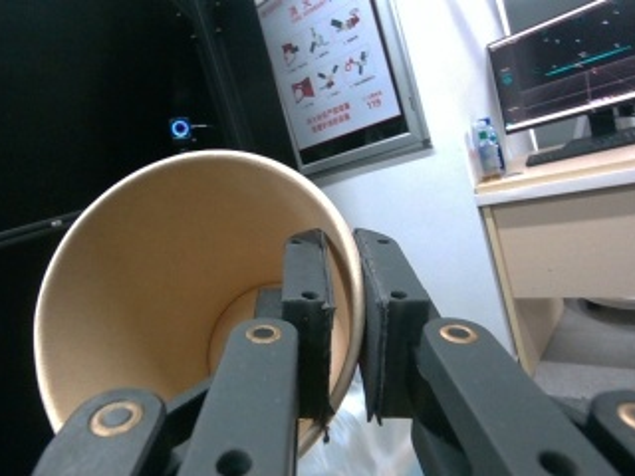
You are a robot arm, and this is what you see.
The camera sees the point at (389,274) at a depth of 0.09 m.
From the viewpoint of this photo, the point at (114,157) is 1.37 m away.
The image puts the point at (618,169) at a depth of 1.18 m.
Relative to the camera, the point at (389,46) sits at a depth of 1.43 m.
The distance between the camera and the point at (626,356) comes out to 1.50 m.
